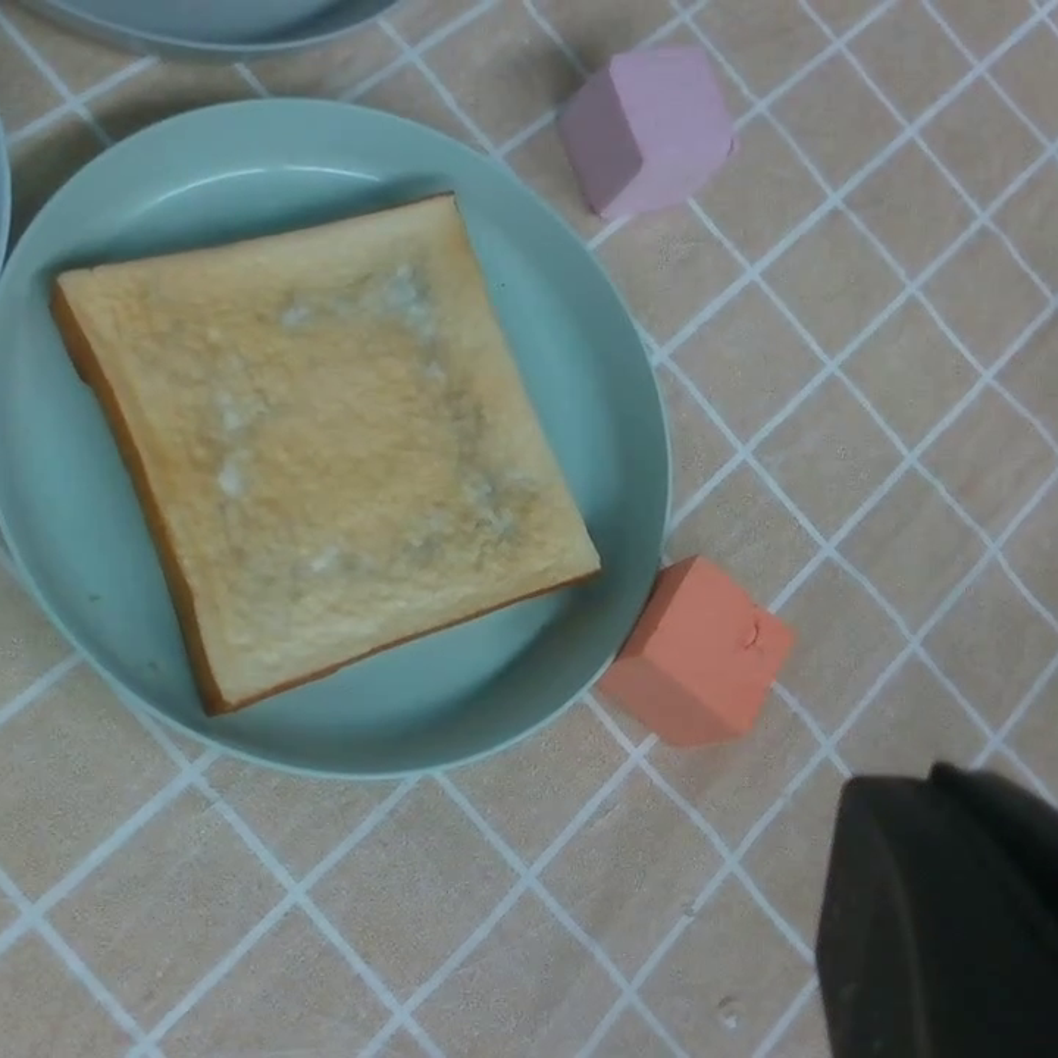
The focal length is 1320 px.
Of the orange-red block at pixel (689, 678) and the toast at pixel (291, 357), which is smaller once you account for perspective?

the orange-red block

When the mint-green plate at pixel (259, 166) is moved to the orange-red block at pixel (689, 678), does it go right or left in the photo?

right

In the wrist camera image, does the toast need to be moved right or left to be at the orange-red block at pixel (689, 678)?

right

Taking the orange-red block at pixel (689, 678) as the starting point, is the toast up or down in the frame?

up

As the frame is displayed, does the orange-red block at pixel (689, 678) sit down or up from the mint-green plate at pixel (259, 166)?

down

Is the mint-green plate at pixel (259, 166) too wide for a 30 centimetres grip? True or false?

false

